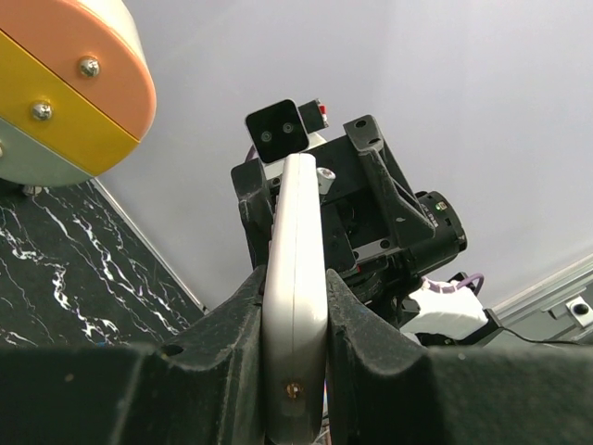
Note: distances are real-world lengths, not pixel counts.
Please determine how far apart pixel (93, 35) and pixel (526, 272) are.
86.8 centimetres

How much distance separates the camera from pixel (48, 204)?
58.0 centimetres

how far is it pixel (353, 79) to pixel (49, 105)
47.6 centimetres

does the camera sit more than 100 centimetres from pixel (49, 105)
no

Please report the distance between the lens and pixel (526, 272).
83.5 centimetres

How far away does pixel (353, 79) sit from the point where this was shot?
71.2 centimetres

